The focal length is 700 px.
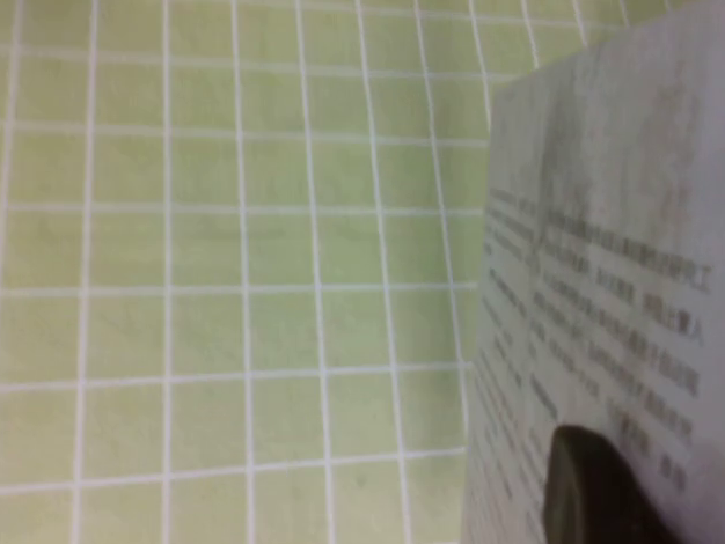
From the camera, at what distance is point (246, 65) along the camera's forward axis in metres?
0.411

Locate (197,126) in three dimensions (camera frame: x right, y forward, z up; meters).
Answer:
(-0.092, 0.393, 0.082)

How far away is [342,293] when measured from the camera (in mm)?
388

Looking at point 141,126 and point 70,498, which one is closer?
point 70,498

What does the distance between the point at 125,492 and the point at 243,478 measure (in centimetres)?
5.6

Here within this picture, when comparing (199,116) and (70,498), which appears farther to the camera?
(199,116)

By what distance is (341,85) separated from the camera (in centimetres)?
42.2

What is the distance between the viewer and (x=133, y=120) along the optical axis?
38.5 cm

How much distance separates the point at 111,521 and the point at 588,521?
0.298 meters

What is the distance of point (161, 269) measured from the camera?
0.370 m

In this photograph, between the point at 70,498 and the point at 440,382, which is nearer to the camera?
the point at 70,498

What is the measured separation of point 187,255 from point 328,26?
6.68 inches

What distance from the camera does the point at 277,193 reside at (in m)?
0.394

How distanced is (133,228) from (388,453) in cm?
17.9

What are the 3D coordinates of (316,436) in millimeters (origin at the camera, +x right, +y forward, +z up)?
(-24, 362, -86)

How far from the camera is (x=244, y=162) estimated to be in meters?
0.394

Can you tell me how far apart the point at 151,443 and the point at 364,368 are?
115 millimetres

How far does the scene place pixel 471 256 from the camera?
0.414 metres

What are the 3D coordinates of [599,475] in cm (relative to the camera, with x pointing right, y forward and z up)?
(3.1, 9.4, -2.7)

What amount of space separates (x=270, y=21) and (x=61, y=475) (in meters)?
0.277

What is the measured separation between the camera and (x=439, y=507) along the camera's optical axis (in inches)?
14.43
